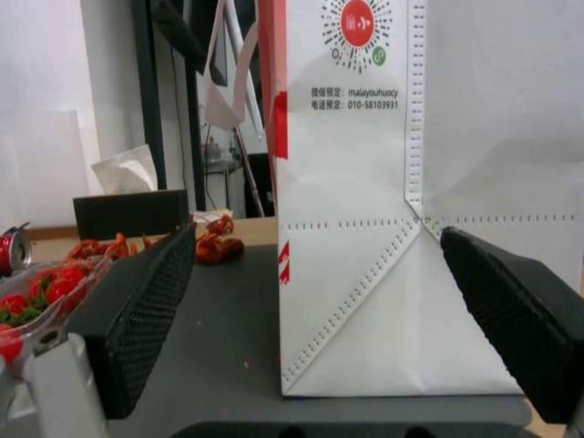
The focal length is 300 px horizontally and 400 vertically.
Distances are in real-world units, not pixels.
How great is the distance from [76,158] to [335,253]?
77.2 cm

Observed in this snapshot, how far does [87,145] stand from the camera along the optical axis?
741 mm

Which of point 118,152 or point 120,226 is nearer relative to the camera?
point 120,226

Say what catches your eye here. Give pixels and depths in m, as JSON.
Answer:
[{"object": "black tissue box", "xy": [130, 210], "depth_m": 0.681}, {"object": "bag", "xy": [365, 212], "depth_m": 0.202}, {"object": "crushed red can", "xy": [8, 252], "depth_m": 0.485}]

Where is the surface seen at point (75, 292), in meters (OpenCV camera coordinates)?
(-0.250, 0.067, 0.335)

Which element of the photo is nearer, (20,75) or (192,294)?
(192,294)

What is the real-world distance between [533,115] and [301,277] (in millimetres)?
170

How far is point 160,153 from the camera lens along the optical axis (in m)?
0.913

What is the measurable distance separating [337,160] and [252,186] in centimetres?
242.6

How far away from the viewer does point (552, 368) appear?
0.234ft

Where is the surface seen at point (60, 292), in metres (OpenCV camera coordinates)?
(-0.278, 0.070, 0.349)

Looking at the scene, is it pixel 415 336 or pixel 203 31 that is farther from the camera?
pixel 203 31

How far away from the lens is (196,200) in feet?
4.283

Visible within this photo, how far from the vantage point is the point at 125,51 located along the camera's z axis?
2.968ft

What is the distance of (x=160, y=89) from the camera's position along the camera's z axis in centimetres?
97.8

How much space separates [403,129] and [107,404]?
0.191m

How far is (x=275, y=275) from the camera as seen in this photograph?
436mm

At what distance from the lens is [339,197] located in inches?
7.87
